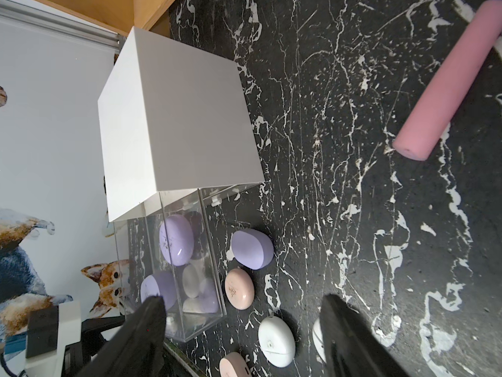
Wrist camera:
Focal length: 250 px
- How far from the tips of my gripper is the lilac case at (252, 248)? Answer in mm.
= 219
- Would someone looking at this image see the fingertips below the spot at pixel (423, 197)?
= yes
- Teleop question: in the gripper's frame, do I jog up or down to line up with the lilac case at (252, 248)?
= down
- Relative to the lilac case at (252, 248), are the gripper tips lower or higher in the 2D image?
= lower
